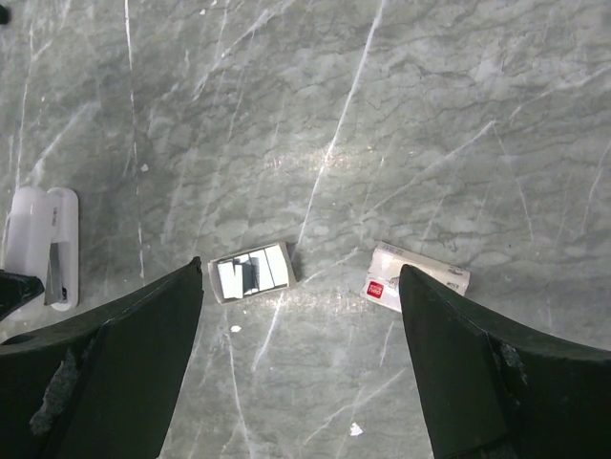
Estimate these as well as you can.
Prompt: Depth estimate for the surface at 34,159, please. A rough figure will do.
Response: 334 mm

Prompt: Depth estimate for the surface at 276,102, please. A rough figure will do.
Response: 250 mm

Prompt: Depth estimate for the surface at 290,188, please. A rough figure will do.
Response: 251 mm

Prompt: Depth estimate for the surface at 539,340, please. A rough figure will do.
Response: 77 mm

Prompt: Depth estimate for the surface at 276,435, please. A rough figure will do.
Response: 269 mm

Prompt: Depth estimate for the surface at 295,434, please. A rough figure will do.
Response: 263 mm

